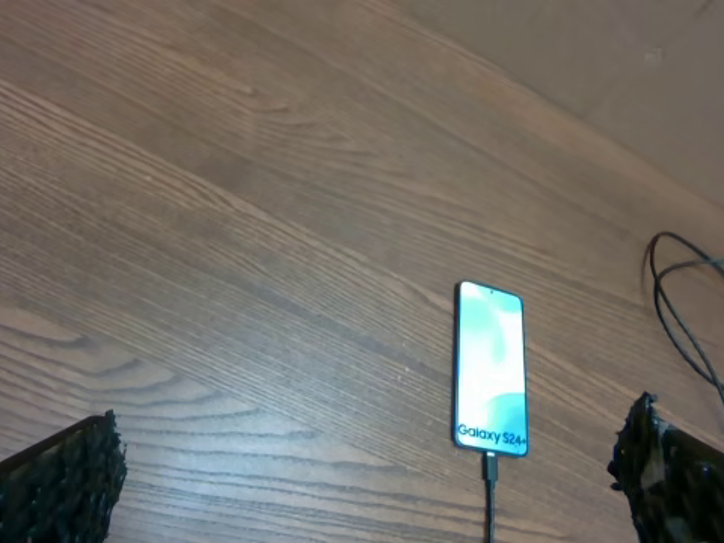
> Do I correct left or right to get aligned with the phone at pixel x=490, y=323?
right
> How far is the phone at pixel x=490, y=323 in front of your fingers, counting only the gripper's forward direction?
about 0.332 meters
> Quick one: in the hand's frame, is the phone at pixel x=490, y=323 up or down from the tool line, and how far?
0.181 meters down
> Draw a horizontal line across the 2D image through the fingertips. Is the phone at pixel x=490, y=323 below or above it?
above
